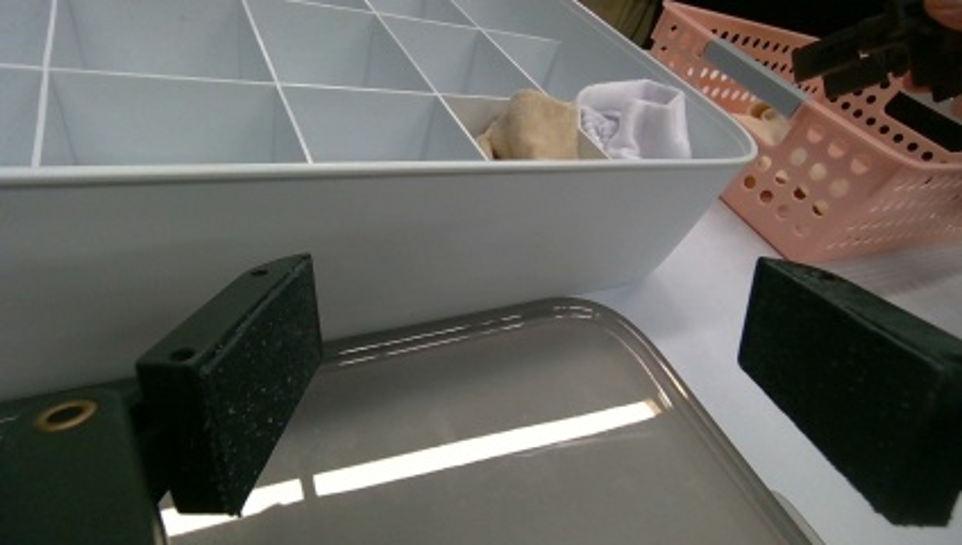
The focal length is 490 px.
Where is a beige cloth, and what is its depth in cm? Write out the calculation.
Location: (532, 132)
Edge pixels: (493, 123), (577, 123)
Size in pixels = 577 − 493 = 84 px
Real size ≈ 3.6 cm
Depth = focal length × real size ÷ size in pixels = 490 × 3.6 ÷ 84 = 21.0 cm
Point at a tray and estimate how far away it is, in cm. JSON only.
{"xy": [234, 132], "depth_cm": 17.2}
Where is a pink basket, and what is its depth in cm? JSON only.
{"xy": [847, 191], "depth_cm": 27.4}
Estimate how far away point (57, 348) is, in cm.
11.5
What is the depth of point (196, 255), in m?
0.111
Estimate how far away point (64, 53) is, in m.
0.167
